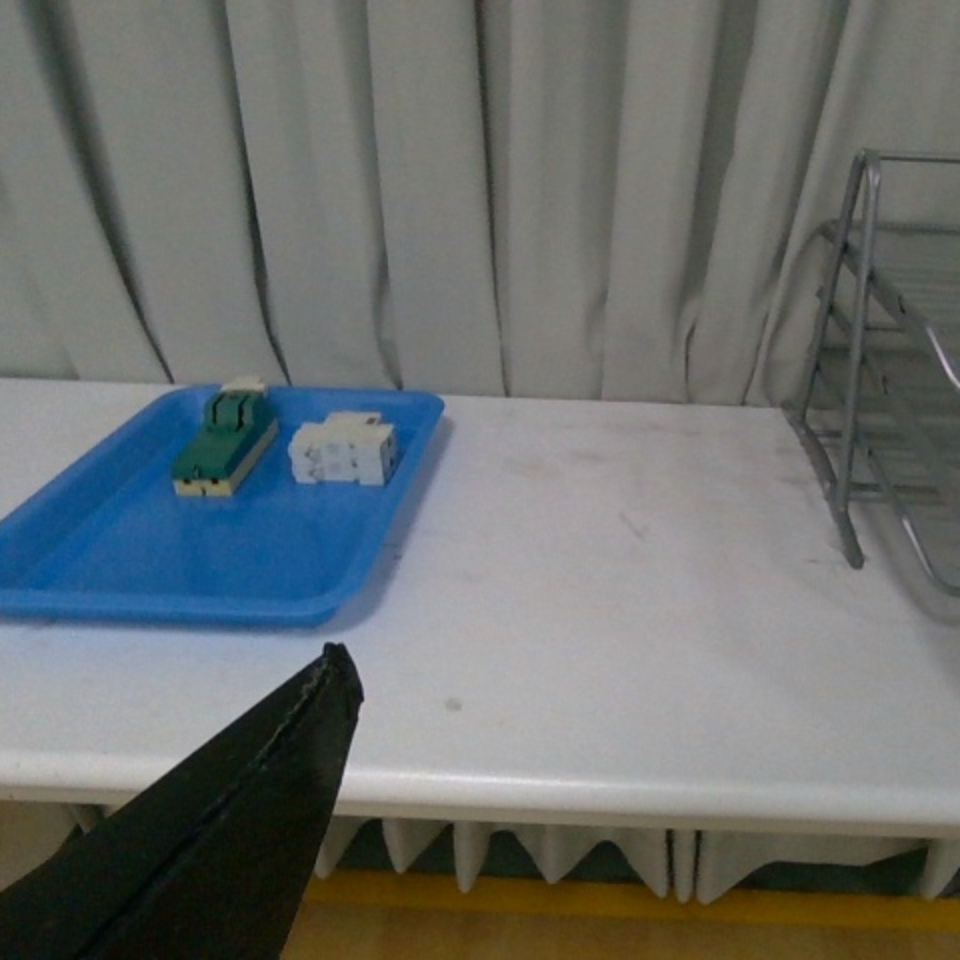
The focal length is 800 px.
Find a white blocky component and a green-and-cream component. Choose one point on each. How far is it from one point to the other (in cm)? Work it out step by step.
White blocky component: pixel (343, 451), depth ≈ 65.3 cm
Green-and-cream component: pixel (225, 443), depth ≈ 66.4 cm
Difference across the image ≈ 10.3 cm
Depth difference = 66.4 - 65.3 = 1.1 cm
Straight-line distance = sqrt(difference across the image^2 + depth difference^2) = sqrt(10.3^2 + 1.1^2) = 10.4 cm
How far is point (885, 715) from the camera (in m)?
0.453
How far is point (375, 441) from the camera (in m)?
0.654
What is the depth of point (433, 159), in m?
0.660
